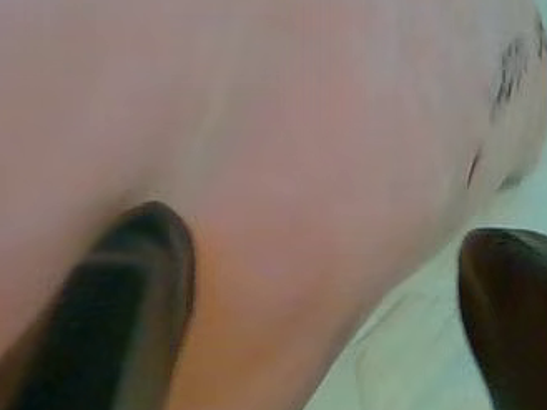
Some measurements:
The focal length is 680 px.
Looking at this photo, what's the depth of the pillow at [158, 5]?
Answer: The depth is 4.4in.
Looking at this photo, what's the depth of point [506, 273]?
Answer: The depth is 3.6in.
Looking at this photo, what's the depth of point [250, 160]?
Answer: The depth is 4.7in.
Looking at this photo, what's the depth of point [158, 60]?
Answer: The depth is 4.3in.
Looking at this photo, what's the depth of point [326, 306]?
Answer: The depth is 4.9in.
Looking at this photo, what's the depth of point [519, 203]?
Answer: The depth is 13.5in.
